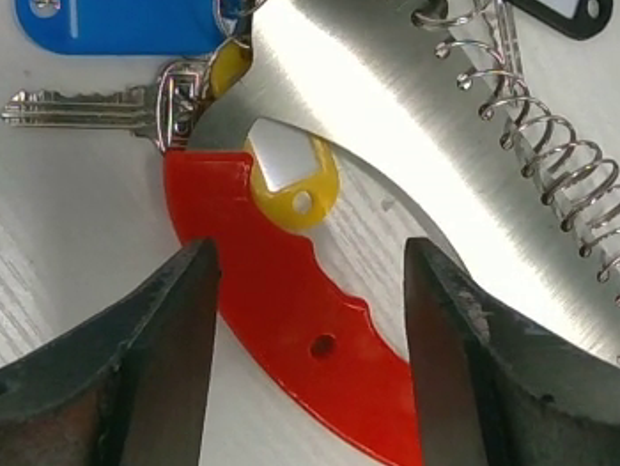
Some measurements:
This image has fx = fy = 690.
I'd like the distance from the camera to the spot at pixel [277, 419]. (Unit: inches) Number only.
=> 7
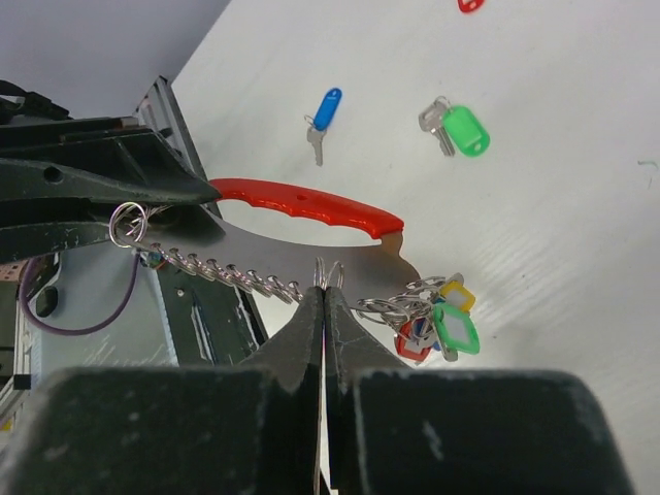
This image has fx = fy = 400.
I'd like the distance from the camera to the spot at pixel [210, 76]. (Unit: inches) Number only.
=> 23
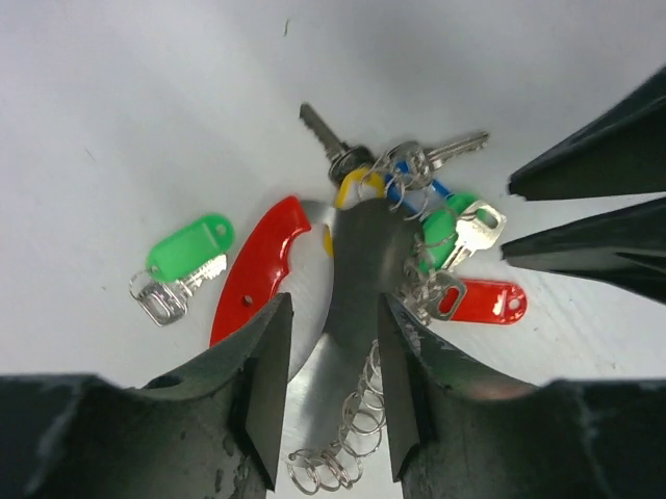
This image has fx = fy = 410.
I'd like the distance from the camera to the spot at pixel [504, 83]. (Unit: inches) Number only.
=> 8
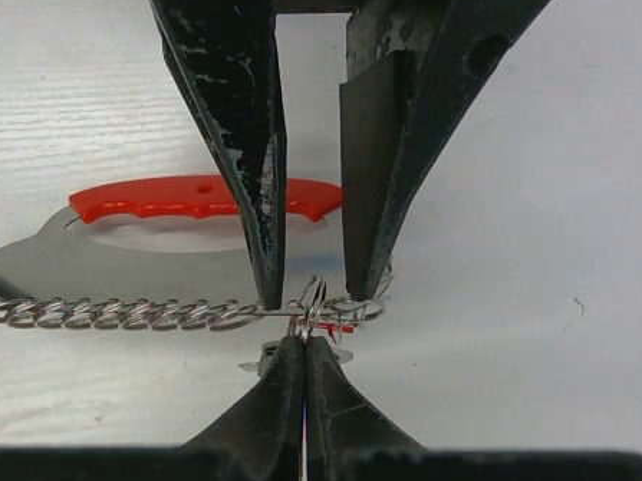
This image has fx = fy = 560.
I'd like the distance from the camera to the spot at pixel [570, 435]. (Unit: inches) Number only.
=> 11
